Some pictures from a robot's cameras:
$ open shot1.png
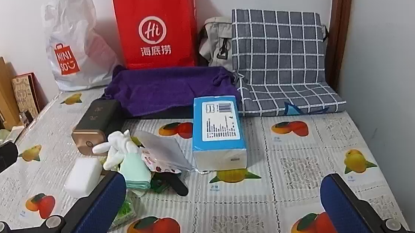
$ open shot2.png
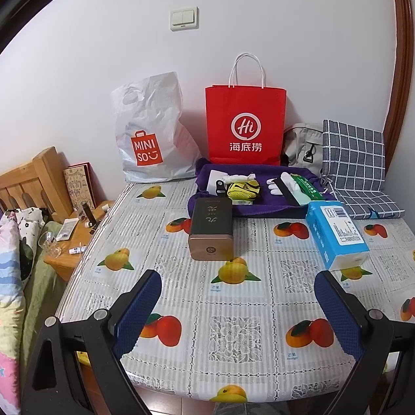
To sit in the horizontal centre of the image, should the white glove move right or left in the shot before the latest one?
right
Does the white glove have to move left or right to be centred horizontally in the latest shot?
left
